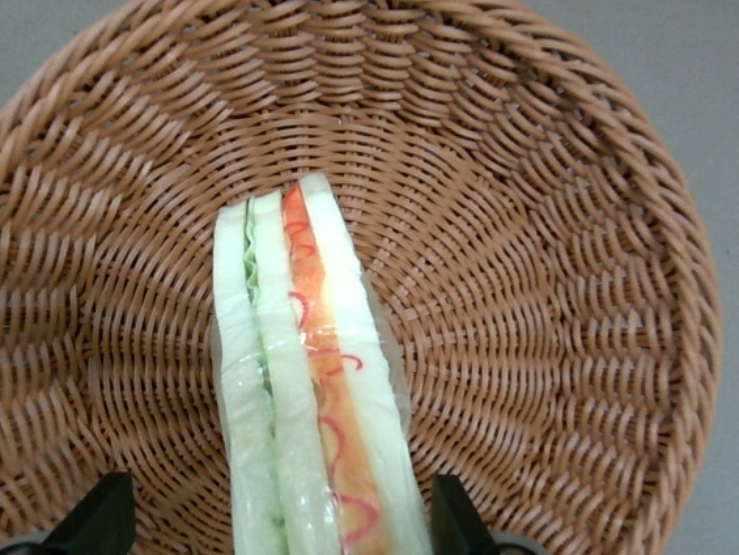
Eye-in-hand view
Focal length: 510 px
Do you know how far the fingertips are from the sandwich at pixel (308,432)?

0.035 m.

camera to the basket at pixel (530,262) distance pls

0.227 m.

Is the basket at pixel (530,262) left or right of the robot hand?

Right.

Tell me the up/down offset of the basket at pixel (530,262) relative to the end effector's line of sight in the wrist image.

Up by 0.067 m.

